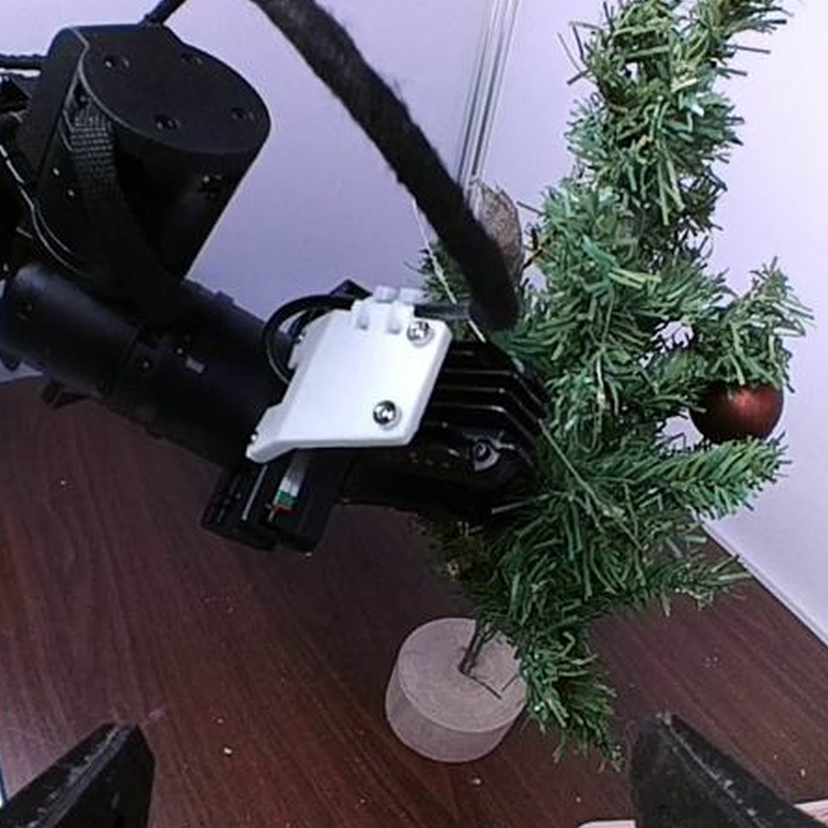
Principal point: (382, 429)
I'm trying to figure out where the tree is compared to the tips of the gripper fingers. Can you give me x, y, z in inches? The axes follow the camera: x forward, y left, z up.

(4.3, -3.3, 3.5)

hey, could you tell me where the small red ornament is compared to the gripper's fingertips? i'd like x, y, z in inches, with the camera's axes being x forward, y left, z up.

(5.4, -5.6, 2.4)

